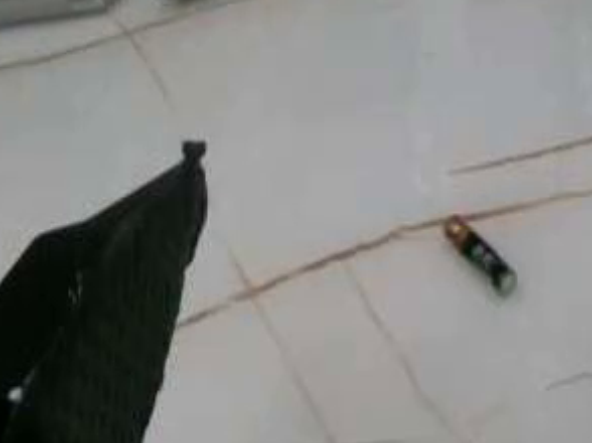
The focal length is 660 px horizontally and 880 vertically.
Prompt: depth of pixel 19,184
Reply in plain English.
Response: Approximately 47 cm.

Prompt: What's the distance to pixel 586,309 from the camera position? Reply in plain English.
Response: Roughly 26 cm from the viewpoint.

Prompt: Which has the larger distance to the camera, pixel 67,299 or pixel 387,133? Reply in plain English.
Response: It's pixel 387,133.

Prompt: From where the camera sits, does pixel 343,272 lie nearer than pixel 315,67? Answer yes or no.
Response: Yes

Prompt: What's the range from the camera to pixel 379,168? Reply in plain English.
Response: Close to 36 cm.

